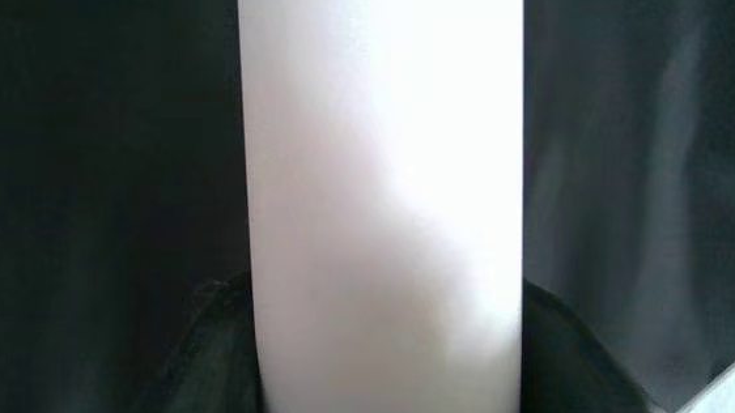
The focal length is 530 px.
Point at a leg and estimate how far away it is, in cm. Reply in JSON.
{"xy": [379, 196], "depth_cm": 6.1}
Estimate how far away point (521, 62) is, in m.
0.071
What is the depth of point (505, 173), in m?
0.067
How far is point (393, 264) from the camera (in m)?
0.061
